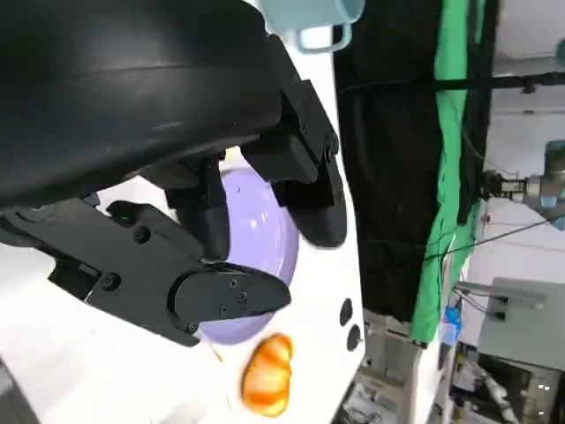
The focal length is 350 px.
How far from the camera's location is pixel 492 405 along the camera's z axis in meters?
2.233

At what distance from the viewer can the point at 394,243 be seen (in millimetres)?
1012

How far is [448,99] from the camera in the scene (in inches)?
33.39

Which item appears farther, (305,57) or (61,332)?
(305,57)

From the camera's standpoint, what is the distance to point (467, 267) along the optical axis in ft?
6.656

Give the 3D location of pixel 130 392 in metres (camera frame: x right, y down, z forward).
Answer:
(-0.137, 0.157, 0.301)

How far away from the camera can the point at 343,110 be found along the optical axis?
0.972 m

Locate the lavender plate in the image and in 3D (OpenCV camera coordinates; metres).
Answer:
(257,238), at (-0.037, 0.030, 0.431)

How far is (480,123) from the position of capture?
3.873 ft

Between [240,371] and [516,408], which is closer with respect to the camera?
[240,371]

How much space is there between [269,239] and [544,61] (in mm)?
1593

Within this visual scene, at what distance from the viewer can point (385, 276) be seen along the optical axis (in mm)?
1064

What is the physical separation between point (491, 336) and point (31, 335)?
1.466 m

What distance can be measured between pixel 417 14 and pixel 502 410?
223.7cm

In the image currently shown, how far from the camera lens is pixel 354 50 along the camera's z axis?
35.96 inches

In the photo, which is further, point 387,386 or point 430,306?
point 387,386

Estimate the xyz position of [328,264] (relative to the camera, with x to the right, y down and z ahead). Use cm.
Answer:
(7.4, 9.1, 62.0)

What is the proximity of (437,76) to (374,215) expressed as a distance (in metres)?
0.398
